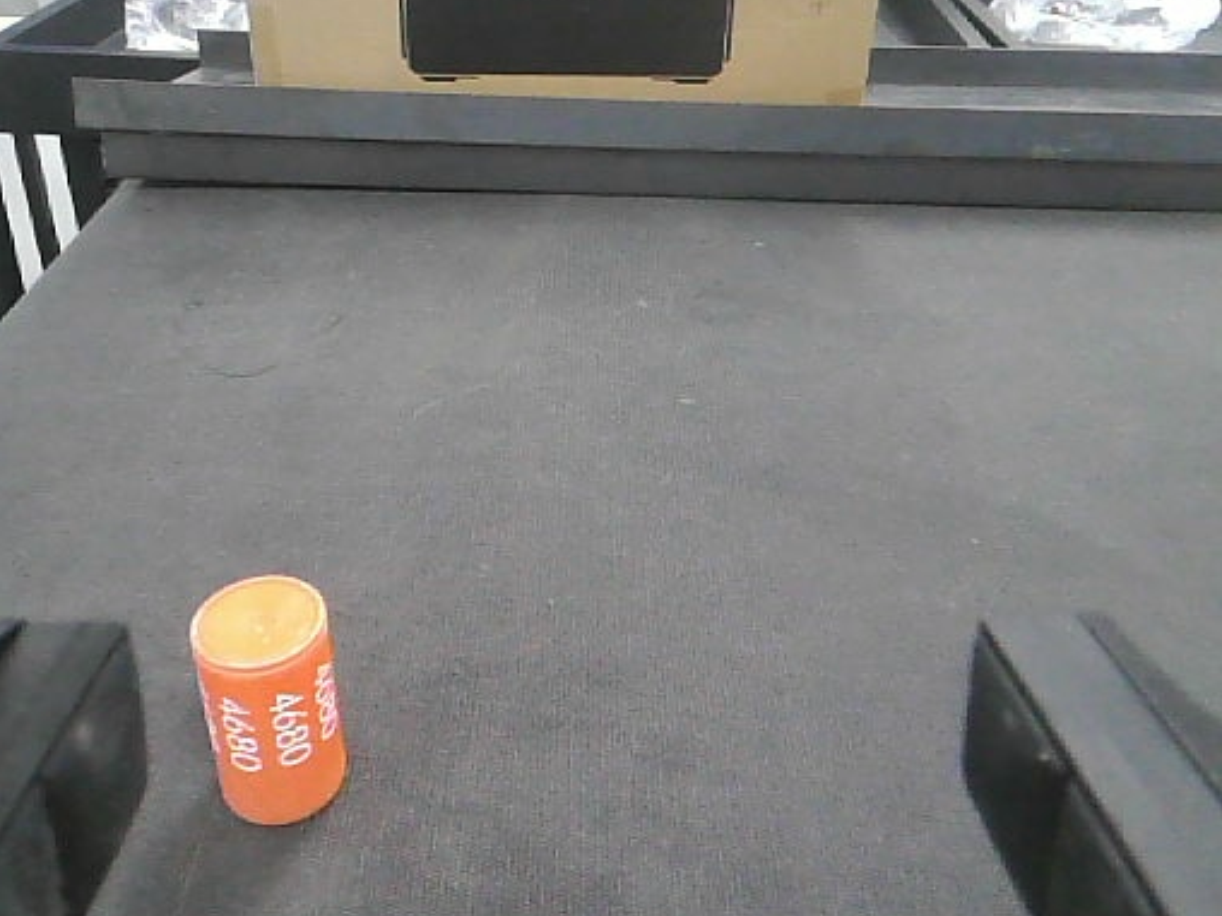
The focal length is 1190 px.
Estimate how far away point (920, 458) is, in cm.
63.3
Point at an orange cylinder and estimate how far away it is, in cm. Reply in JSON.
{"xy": [263, 643], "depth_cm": 39.7}
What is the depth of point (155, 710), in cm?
47.2
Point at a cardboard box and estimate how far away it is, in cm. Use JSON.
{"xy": [333, 30], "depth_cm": 86.5}
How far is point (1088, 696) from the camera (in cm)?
9.3
